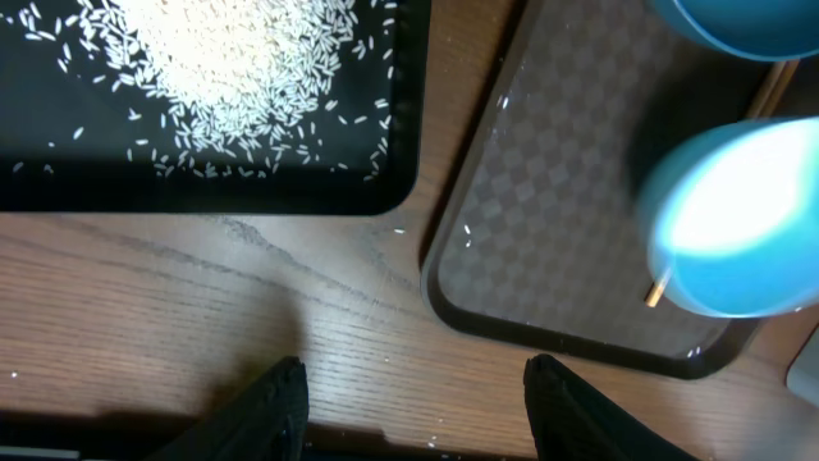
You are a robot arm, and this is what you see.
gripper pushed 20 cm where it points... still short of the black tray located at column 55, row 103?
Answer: no
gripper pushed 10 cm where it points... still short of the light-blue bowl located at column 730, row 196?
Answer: yes
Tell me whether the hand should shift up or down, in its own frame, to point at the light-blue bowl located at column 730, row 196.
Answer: down
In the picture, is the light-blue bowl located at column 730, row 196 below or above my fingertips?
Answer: above
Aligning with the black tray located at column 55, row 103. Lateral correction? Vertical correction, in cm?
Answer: left: 17.6 cm, up: 4.0 cm
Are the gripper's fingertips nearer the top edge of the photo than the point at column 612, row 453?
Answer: yes
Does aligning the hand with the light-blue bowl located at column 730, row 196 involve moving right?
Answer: yes
